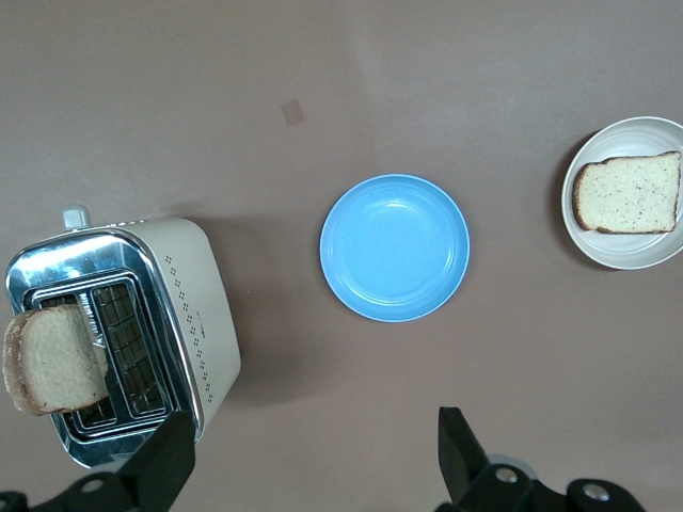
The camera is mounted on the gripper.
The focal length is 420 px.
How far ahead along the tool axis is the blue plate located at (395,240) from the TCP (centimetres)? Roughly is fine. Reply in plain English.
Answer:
The fingertips would draw even with the blue plate located at (395,240) after a forward move of 41 cm.
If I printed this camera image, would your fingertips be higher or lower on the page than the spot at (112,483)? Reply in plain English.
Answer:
The fingertips are higher in the camera image.
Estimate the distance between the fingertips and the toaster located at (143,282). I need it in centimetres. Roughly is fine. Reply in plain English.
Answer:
From the fingertips, the distance to the toaster located at (143,282) comes to 30 cm.
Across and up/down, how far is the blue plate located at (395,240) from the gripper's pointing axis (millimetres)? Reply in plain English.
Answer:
To line the gripper up with the blue plate located at (395,240) in its own frame, it should move 78 mm right and 54 mm up.
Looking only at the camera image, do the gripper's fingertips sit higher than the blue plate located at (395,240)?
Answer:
No.
